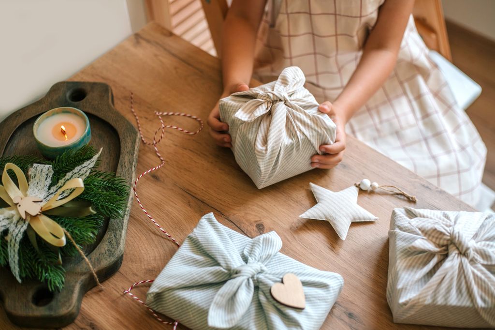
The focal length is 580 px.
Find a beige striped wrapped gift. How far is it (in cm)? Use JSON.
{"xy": [276, 127], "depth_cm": 75.6}
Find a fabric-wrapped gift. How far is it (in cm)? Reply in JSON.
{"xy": [239, 283], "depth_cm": 66.3}
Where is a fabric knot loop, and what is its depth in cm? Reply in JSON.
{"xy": [241, 280], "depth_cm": 66.5}
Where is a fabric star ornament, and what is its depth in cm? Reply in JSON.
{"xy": [337, 208], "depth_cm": 77.1}
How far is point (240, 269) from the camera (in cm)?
67.5
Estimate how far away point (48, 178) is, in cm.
72.1
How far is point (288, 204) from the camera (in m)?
0.79
